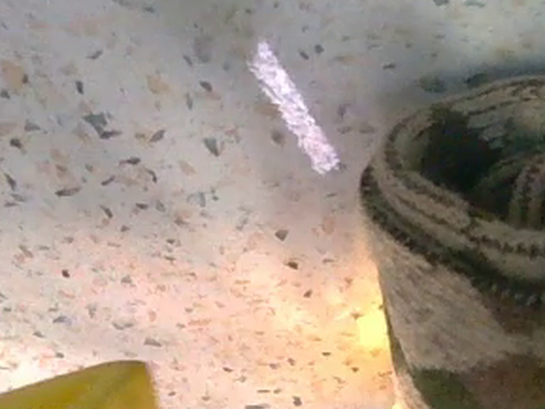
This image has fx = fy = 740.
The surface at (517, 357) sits 0.091 meters from the camera.
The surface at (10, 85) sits 0.116 meters from the camera.
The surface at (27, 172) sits 0.129 meters from the camera.
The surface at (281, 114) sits 0.114 meters from the camera.
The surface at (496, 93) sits 0.100 meters from the camera.
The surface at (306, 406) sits 0.175 meters from the camera.
